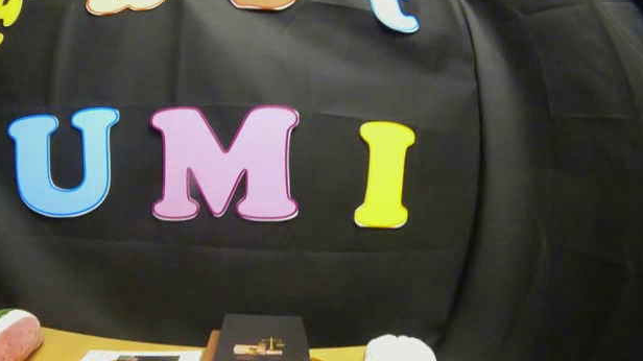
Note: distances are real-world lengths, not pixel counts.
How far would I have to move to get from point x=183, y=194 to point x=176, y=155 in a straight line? 10.8cm
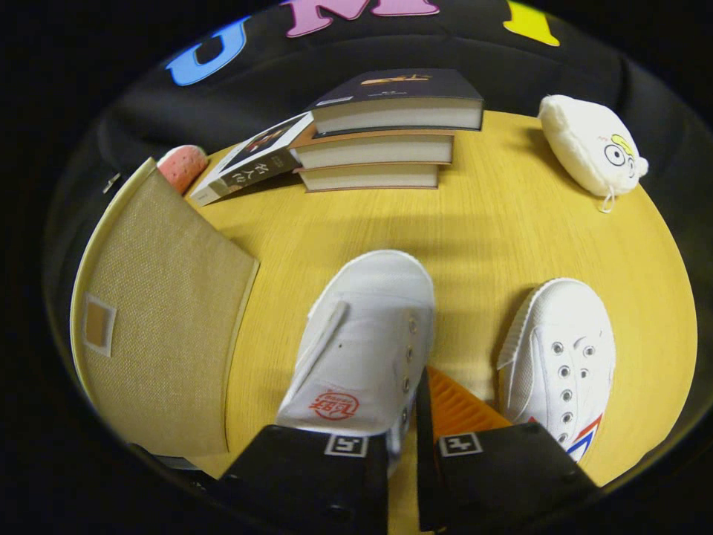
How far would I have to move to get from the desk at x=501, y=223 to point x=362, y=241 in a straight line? 14.3cm
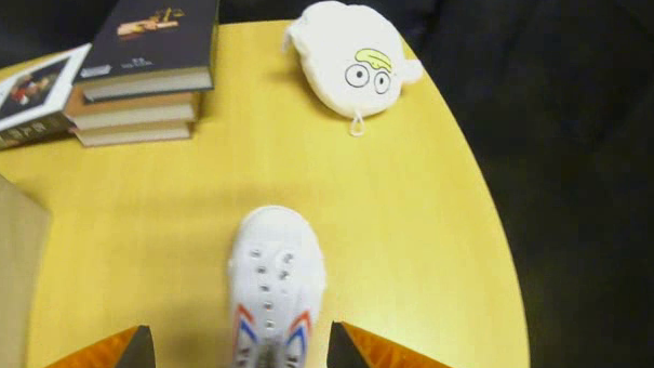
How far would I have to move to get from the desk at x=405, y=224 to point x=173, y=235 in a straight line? 25.8cm
